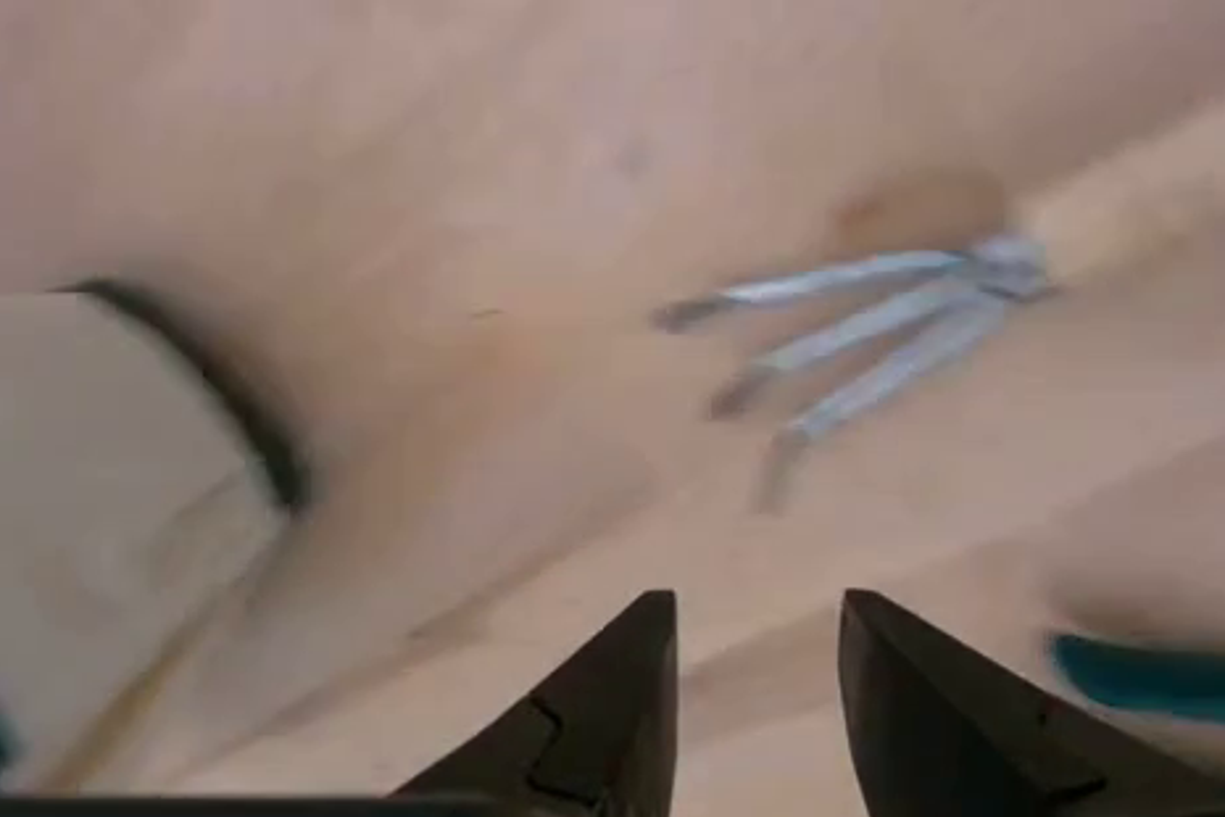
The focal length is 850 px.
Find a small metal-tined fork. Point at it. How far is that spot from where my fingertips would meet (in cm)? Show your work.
Where the fingertips would meet: at (754, 622), depth ≈ 10.9 cm
Small metal-tined fork: at (986, 278), depth ≈ 15.6 cm
Forward = object depth − fingertip depth = 15.6 − 10.9 = 4.7 cm
Right of the fingertips ≈ 4.7 cm
Down from the fingertips ≈ -5.5 cm
Distance = √(forward² + right² + down²) = √(4.7² + 4.7² + (-5.5)²) = 8.6 cm
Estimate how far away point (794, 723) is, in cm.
23.0
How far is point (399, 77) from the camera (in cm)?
17.0
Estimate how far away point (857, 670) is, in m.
0.10
